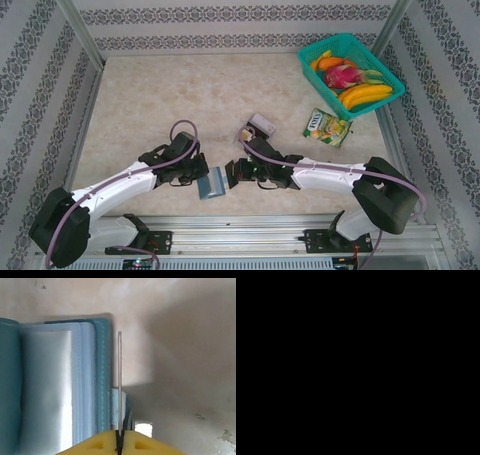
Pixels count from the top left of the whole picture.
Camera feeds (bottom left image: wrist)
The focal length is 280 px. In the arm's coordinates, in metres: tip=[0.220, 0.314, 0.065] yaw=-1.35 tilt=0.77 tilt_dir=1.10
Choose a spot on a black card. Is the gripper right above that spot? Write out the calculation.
Black card: at (119, 375)
Where the gripper would land: (185, 414)
Error right in the picture ~ -0.037 m
Error up in the picture ~ 0.019 m
Picture right, in the arm's axes = (cos(yaw), sin(yaw)) = (cos(-1.35), sin(-1.35)) = (0.219, -0.976)
Picture up, in the arm's axes = (-sin(yaw), cos(yaw)) = (0.976, 0.219)
Move = error right * picture right + error up * picture up = -0.037 * (0.219, -0.976) + 0.019 * (0.976, 0.219) = (0.010, 0.040) m
New position = tip + move = (0.220, 0.314) + (0.010, 0.040) = (0.230, 0.354) m
Length of the move = sqrt(0.010**2 + 0.040**2) = 0.041 m
Lined up (within 0.02 m)? 0.041 >= 0.02, so no
